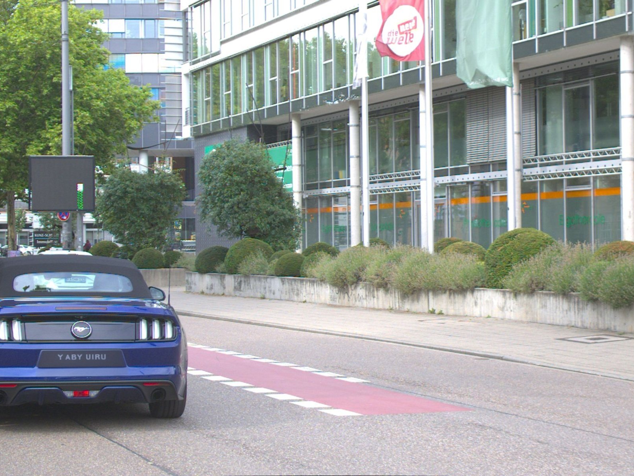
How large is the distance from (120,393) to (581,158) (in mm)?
29040

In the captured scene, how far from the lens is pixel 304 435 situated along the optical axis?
10.8 meters

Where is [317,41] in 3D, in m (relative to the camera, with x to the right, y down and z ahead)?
(0.02, -7.61, 52.91)

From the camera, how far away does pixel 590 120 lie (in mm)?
41092

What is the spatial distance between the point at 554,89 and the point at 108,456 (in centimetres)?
3250

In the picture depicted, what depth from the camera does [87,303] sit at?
10516 millimetres

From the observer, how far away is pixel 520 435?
11.0 meters

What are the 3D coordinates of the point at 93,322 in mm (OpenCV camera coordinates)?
(-1673, 627, 10188)

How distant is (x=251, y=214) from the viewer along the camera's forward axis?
1505 inches

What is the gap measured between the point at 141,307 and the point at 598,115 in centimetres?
3219

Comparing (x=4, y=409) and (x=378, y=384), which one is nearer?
(x=4, y=409)

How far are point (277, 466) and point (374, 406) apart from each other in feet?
12.0

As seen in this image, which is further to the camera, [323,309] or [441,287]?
[323,309]

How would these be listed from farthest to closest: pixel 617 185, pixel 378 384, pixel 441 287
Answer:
pixel 617 185 > pixel 441 287 > pixel 378 384

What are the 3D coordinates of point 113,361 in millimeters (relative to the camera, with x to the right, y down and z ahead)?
(-1512, 913, 10110)

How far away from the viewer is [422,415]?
12.2 meters

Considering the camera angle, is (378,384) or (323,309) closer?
(378,384)

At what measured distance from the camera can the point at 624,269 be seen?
20728mm

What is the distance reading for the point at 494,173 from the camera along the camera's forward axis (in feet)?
145

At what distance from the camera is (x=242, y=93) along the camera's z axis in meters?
60.3

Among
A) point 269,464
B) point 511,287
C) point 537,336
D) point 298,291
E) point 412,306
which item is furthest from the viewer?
point 298,291

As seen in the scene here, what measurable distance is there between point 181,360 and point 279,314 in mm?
19420

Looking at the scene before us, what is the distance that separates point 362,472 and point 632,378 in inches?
299
